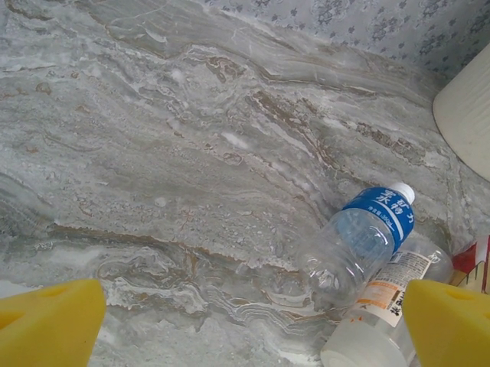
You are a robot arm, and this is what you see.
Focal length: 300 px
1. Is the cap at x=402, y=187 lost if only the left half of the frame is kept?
yes
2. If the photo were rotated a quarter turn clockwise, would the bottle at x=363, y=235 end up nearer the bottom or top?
bottom
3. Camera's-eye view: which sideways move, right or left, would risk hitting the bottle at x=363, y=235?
right
